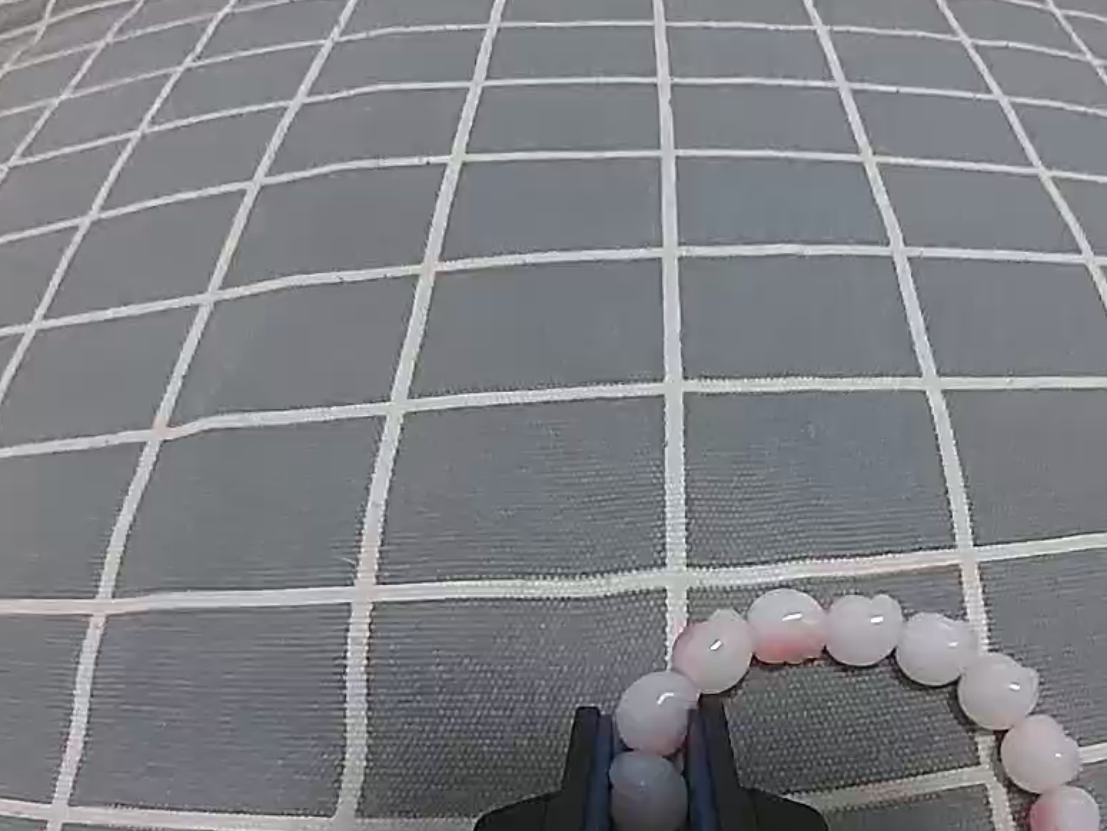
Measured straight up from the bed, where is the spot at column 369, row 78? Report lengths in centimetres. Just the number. 0.0
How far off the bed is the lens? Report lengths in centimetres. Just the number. 12.4
